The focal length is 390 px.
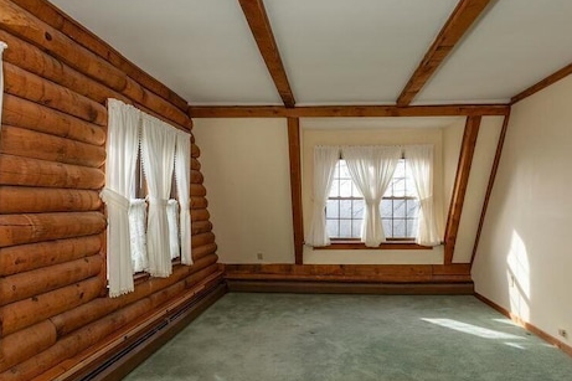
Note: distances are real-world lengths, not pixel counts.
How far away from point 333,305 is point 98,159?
359 centimetres

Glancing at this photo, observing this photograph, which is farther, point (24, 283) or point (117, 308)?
point (117, 308)

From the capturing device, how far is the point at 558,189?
12.0 ft

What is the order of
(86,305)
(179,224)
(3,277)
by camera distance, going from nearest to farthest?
(3,277)
(86,305)
(179,224)

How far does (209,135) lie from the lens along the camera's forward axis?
534 centimetres

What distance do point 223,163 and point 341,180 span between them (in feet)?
6.40

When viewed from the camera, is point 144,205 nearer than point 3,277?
No

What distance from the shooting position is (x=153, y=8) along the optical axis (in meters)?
2.64

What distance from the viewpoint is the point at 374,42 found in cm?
304

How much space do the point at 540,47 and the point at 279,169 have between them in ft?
11.0

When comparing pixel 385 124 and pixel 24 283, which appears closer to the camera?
pixel 24 283

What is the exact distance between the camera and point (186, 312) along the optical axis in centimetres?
460

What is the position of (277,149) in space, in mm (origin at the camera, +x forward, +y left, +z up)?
(5300, 105, 553)

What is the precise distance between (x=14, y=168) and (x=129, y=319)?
1.77 m

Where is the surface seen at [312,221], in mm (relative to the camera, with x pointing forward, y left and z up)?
(6099, -424, -493)

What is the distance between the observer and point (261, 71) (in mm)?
3777

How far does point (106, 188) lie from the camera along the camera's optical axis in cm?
325

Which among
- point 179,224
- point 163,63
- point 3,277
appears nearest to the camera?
point 3,277

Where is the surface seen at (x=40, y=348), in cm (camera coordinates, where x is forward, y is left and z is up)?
(252, 153, -99)

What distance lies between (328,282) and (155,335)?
9.92ft

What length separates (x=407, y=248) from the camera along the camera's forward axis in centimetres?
602

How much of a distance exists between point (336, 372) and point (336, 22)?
107 inches

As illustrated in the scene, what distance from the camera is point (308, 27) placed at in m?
2.81
